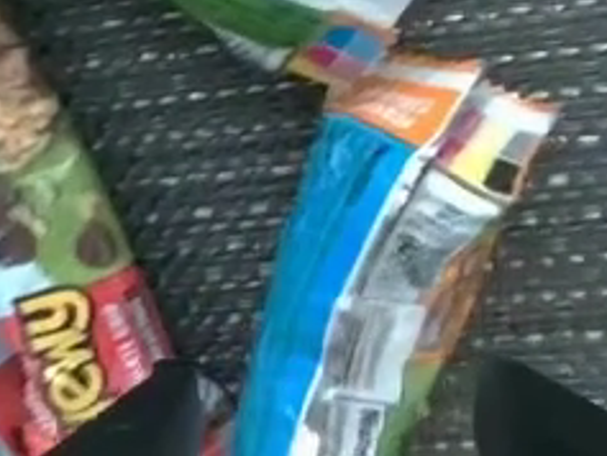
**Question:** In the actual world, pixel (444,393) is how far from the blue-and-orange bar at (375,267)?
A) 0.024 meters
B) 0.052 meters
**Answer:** B

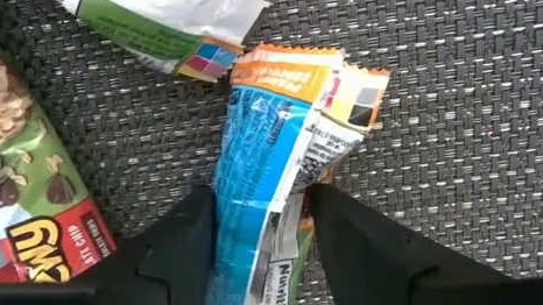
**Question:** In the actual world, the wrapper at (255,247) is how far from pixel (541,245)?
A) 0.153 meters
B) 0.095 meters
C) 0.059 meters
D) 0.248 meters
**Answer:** B

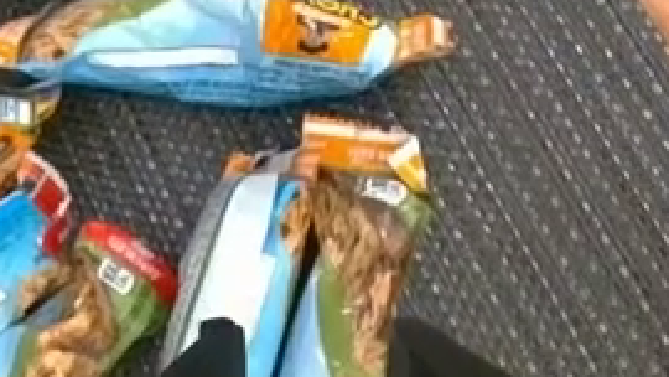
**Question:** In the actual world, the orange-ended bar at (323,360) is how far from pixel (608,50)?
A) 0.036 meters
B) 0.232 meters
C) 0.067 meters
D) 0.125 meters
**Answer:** D

